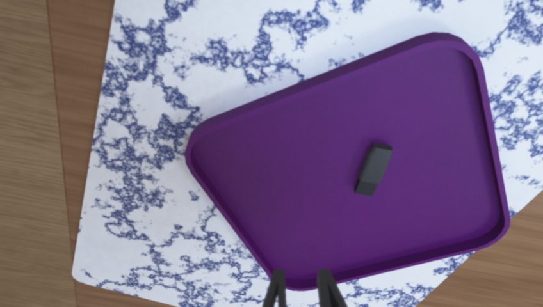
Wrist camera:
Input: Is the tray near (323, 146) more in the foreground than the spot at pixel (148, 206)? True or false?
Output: True.
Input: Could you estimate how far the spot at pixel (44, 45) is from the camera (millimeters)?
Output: Approx. 1154 mm.
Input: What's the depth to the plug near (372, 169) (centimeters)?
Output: Approx. 25.2 cm.
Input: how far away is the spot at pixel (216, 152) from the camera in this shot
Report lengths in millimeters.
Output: Approx. 258 mm.
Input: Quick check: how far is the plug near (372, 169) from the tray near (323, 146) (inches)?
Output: Approx. 1.3 in.
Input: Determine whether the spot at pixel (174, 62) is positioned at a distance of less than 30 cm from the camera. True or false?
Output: True.
